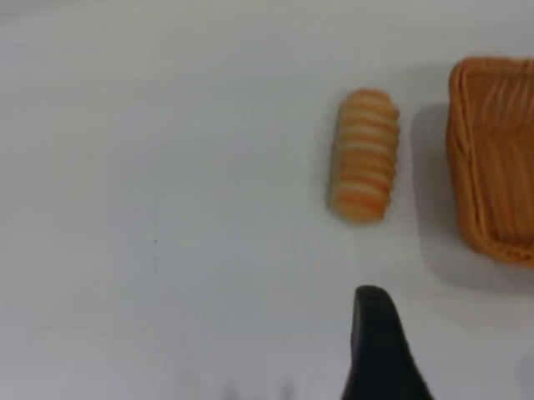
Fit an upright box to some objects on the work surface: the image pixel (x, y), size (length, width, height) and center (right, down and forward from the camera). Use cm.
1. bread loaf: [364, 158], [13.8, 6.0, 4.1], [9.6, -4.2, 51.2] cm

